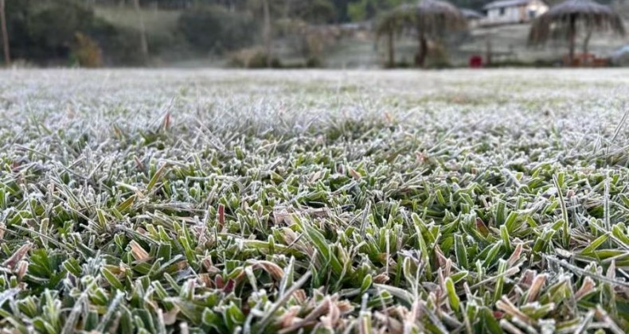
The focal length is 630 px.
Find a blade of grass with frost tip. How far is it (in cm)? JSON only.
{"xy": [563, 211], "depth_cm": 43.1}
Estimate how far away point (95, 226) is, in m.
0.434
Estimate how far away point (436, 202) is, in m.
0.444
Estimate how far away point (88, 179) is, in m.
0.449
